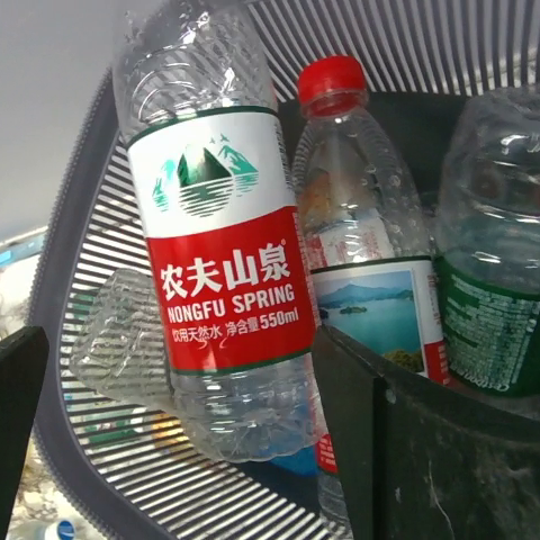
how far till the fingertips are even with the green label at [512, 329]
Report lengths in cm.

approx. 2.2 cm

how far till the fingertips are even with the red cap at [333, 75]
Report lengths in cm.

approx. 13.6 cm

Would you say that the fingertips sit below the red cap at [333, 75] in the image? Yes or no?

yes

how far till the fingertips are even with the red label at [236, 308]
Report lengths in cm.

approx. 2.0 cm

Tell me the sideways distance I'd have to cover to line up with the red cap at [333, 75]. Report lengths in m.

right 0.072 m

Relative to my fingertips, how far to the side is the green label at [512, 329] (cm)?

right 13.0 cm

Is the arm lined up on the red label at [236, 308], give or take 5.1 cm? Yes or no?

yes

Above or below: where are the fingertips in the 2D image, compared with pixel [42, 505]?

above

